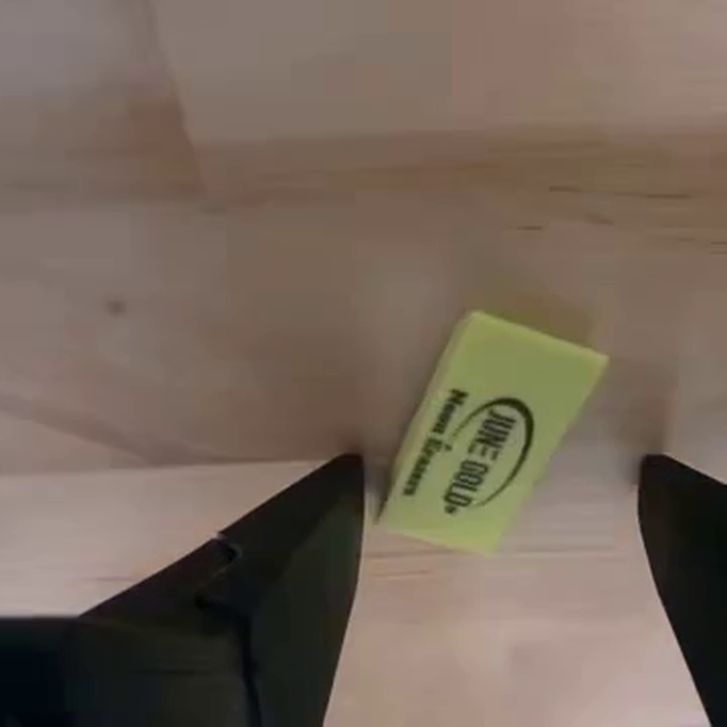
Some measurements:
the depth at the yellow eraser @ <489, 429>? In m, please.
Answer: About 0.100 metres.
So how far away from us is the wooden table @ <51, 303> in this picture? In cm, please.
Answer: About 9.2 centimetres.
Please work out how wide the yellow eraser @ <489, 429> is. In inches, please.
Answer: About 0.9 inches.
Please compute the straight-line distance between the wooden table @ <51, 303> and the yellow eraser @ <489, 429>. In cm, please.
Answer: About 6.5 centimetres.
